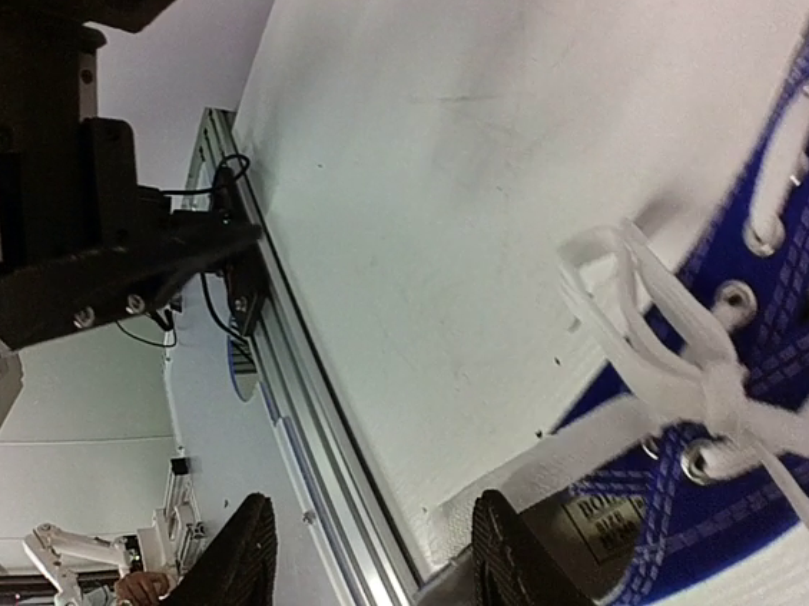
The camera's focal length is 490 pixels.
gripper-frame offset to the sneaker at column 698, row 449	Right by 2.6 inches; up by 0.6 inches; back by 0.2 inches
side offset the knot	Right by 2.5 inches
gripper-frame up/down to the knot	Up by 1.4 inches
